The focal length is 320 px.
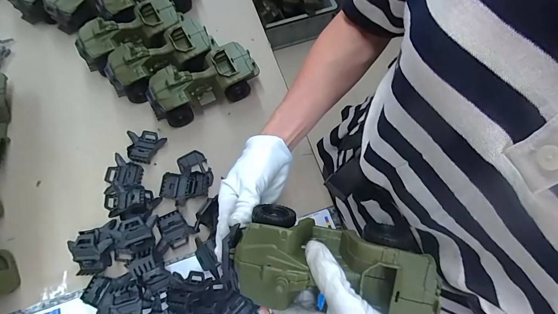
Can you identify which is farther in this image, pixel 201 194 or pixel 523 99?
pixel 201 194

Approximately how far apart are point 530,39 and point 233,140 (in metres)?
0.47

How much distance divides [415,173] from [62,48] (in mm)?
698

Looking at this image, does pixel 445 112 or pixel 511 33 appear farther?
pixel 445 112

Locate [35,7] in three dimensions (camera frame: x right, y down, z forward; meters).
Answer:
(-0.450, -0.276, 0.588)

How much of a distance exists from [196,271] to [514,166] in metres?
0.43

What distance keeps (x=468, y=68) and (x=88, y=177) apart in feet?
1.90

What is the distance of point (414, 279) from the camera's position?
265mm

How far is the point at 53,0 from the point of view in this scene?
58.1 centimetres

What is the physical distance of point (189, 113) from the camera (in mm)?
556

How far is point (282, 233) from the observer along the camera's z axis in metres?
0.28

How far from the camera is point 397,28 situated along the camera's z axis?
339mm

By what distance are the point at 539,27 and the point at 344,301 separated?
0.718ft

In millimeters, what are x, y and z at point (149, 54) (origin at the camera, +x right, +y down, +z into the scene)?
(-220, -174, 540)

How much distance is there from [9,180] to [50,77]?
211 millimetres

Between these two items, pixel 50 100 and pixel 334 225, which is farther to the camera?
pixel 50 100

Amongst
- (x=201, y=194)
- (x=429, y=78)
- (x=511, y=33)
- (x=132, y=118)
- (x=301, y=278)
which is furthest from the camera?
(x=132, y=118)

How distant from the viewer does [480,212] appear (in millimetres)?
211

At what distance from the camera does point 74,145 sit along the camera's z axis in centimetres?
57.3

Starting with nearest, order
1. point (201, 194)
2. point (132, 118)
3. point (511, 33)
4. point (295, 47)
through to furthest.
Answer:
point (511, 33) < point (201, 194) < point (132, 118) < point (295, 47)

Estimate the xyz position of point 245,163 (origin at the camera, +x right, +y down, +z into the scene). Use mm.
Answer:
(-38, 8, 364)

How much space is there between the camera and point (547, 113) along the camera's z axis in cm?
16.0

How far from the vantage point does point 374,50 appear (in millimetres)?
390
